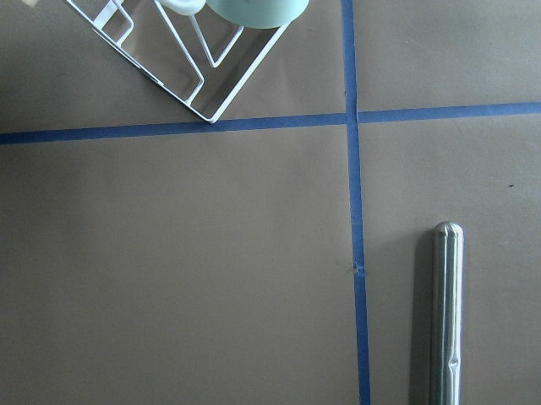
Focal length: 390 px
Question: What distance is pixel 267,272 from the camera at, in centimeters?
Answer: 34.8 cm.

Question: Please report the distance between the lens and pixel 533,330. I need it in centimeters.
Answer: Roughly 34.6 cm.

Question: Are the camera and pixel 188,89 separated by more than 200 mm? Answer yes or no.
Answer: Yes

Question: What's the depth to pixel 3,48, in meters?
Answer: I'd estimate 0.345 m.

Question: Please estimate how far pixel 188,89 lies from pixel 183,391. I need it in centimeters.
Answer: Straight line: 26.9 cm.

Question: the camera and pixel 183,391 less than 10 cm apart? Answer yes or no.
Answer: No

